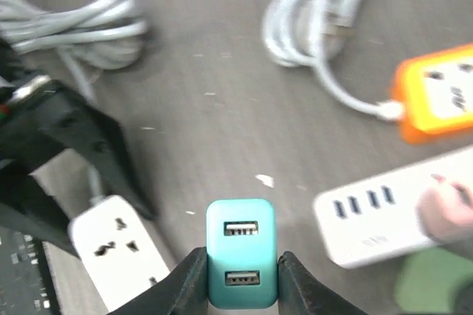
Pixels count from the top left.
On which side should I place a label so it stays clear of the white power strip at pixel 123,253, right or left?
Right

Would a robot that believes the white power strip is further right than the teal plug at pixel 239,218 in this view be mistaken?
Yes

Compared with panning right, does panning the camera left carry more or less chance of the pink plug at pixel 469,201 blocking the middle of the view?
Less

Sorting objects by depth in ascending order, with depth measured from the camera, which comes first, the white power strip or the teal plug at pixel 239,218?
The teal plug

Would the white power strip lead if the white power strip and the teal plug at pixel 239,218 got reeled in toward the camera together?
No

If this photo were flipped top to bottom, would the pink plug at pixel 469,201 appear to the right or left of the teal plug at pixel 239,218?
Right

